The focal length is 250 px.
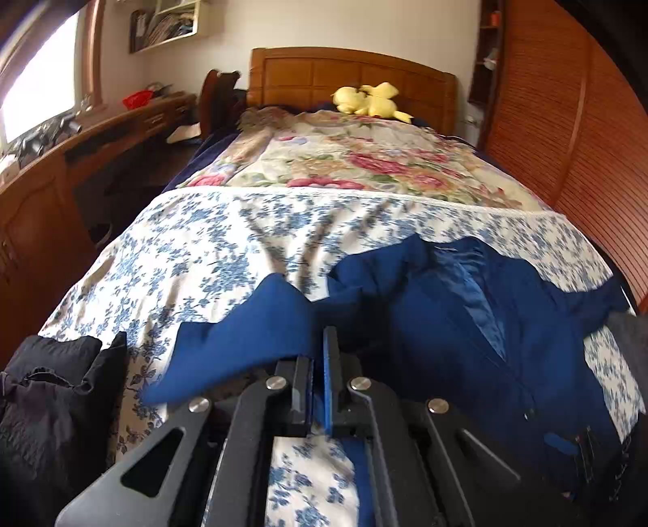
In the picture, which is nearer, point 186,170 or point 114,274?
point 114,274

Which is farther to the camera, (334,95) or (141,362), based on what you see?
(334,95)

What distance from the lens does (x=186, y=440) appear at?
0.158 feet

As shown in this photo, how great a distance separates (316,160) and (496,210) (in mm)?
606

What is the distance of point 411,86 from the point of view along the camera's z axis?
1.29 m

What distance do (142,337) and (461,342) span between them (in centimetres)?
42.5

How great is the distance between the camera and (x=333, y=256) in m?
0.41

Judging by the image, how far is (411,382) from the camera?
0.25 m

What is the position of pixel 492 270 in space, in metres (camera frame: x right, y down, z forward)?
(0.327, 0.002, 0.396)

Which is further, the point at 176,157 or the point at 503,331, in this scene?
the point at 176,157

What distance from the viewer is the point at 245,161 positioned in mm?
737

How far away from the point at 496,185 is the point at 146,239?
45.61 inches

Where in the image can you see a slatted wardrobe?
(567,142)

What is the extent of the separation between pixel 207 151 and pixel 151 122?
0.65 meters

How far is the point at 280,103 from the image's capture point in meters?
1.34

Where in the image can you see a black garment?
(53, 405)

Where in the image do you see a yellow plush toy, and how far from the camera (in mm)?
(369, 103), 1240 mm

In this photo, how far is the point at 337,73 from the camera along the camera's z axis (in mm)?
1254

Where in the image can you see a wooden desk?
(101, 130)

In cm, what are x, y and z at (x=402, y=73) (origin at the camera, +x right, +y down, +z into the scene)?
(55.7, -134.2, 125.2)

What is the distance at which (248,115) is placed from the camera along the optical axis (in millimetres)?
1120
